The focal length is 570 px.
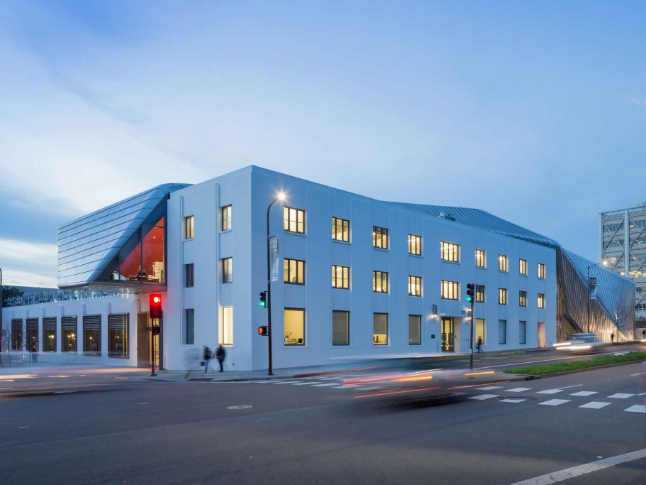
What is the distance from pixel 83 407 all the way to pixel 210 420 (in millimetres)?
5371

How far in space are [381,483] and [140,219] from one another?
33147 mm

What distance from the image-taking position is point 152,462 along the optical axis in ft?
30.0

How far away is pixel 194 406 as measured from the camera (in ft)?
53.7

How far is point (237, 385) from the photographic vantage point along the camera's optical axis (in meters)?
24.2

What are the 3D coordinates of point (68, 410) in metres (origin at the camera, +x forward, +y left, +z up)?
(16.12, 7.30, -4.80)

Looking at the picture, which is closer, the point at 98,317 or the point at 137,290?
the point at 137,290

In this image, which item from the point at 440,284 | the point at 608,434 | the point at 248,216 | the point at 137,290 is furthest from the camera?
the point at 440,284

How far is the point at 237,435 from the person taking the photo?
454 inches

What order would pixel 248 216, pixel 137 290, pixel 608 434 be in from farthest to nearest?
pixel 137 290, pixel 248 216, pixel 608 434

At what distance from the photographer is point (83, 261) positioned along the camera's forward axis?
1539 inches

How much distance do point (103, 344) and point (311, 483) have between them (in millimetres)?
43315

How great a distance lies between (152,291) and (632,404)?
3095 cm

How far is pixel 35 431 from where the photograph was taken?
12347 mm

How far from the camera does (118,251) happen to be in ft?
119

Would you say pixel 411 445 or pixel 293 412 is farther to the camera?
pixel 293 412

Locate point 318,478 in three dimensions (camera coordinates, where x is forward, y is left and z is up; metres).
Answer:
(8.21, 0.07, -3.42)

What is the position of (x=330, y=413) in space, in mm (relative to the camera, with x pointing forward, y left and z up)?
(14544, -198, -4392)

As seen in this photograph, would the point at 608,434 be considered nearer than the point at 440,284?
Yes

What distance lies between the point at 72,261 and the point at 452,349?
1260 inches

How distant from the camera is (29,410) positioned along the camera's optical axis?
16.0 m

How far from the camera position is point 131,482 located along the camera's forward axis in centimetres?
797

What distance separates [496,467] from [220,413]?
801 centimetres
